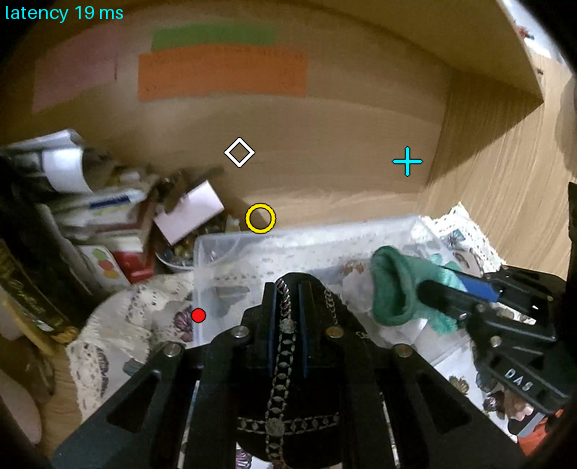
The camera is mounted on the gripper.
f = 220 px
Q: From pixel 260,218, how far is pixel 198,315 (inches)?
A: 8.7 inches
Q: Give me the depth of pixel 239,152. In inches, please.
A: 10.5 inches
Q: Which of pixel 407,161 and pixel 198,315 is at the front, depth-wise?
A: pixel 198,315
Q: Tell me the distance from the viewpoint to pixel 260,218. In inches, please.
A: 13.2 inches
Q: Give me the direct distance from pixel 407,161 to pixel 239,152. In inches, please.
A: 12.3 inches
